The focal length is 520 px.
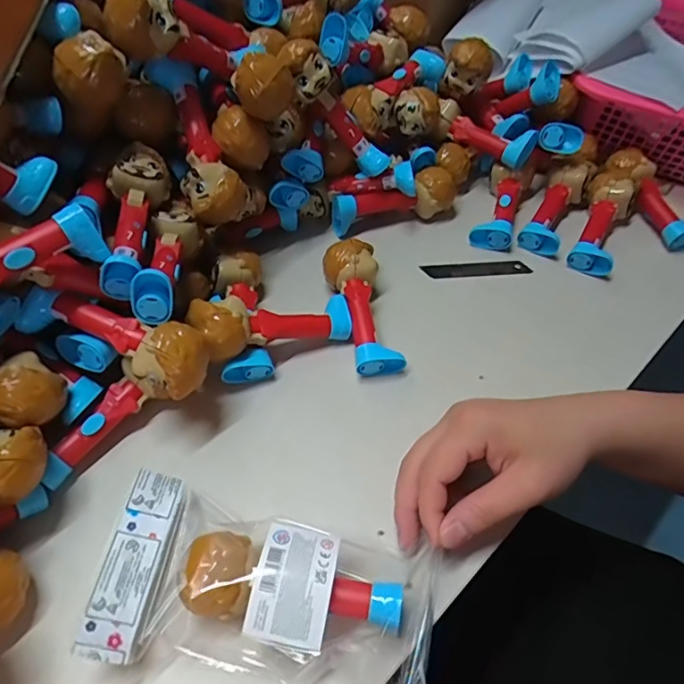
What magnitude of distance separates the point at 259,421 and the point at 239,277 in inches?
4.73

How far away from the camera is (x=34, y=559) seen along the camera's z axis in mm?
314

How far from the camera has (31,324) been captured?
1.111 ft

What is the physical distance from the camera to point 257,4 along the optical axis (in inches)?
17.36

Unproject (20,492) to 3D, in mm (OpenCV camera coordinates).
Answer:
(-181, 85, 293)

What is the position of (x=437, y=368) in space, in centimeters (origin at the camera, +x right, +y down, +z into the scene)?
(9.2, 2.5, 49.5)

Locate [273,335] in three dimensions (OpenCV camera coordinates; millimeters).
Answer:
(-52, -5, 392)

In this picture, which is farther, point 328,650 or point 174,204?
point 174,204

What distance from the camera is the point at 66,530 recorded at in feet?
1.07

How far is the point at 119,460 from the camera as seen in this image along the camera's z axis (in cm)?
35.5

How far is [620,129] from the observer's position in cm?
54.7

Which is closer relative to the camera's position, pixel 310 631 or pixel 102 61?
pixel 310 631

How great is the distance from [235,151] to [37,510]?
0.29 meters

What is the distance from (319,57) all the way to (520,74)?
24.9 centimetres

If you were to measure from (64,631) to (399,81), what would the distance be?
510 millimetres

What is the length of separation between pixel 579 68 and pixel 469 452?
0.43 m

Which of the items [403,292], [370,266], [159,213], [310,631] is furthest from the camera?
[403,292]

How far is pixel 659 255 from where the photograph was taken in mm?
508

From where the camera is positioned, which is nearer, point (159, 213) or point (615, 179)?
point (159, 213)

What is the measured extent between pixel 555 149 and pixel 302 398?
351 millimetres

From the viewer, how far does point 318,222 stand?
19.80 inches

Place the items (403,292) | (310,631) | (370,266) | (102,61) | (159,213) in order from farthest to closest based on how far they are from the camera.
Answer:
(403,292), (370,266), (159,213), (102,61), (310,631)

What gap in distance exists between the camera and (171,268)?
360 mm
